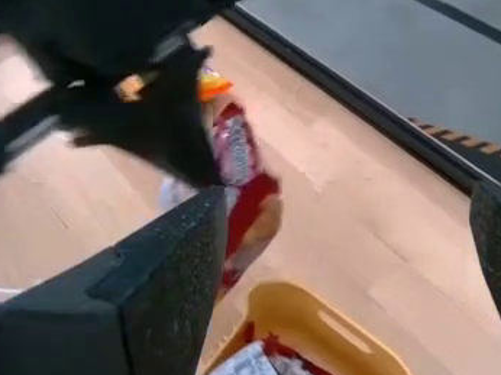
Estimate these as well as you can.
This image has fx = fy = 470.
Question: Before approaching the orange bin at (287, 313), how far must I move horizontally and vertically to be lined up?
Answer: left: 24 mm; down: 216 mm

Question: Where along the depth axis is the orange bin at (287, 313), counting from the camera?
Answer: 380 mm

